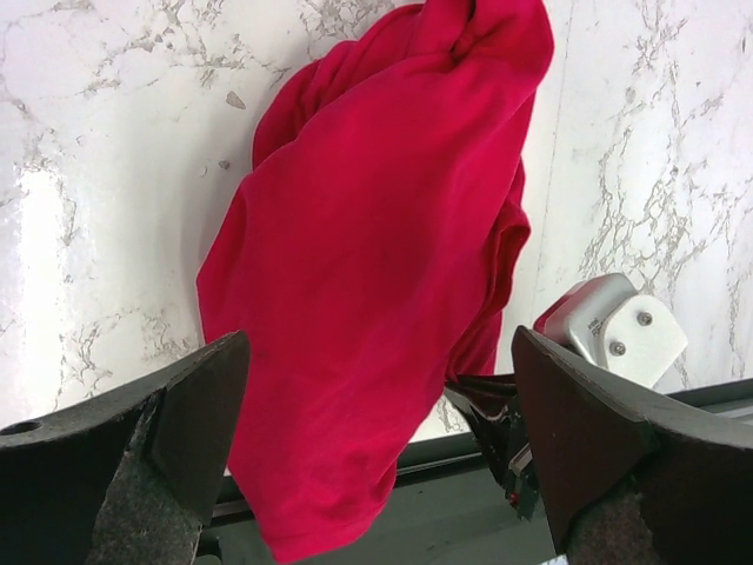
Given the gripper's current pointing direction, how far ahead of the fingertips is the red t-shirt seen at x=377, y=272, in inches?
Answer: 3.0 in
